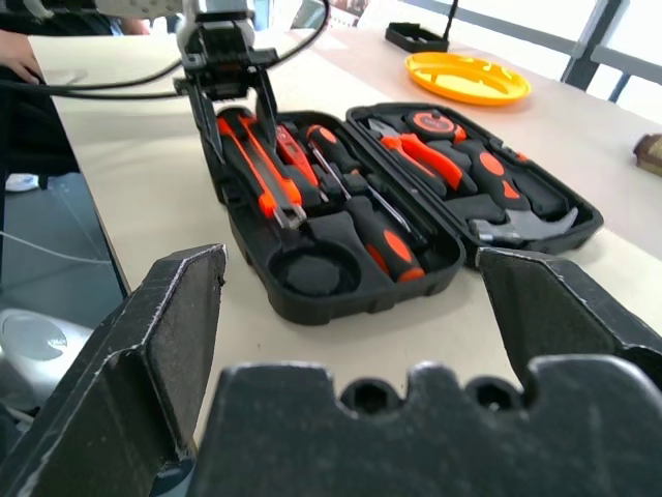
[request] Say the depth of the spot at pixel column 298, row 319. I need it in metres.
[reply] 0.243 m
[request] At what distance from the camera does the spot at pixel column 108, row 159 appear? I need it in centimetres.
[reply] 36.1 cm
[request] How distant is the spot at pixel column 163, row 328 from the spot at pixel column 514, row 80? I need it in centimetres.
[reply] 70.5 cm
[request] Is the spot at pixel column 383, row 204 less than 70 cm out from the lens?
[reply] Yes
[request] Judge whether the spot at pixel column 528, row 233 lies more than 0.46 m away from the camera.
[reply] No
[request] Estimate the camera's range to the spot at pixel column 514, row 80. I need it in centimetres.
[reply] 63.3 cm
